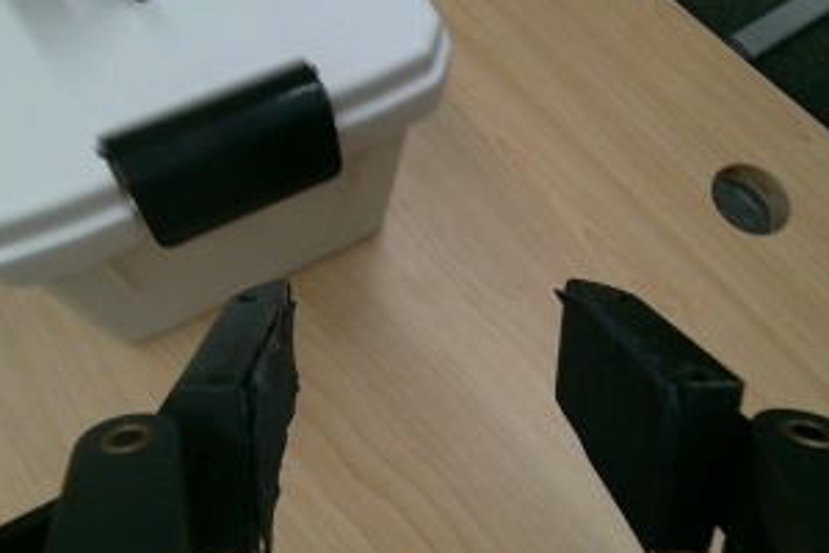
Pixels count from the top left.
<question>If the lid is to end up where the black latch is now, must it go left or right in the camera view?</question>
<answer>right</answer>
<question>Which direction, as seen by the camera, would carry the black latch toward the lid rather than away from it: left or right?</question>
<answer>left</answer>
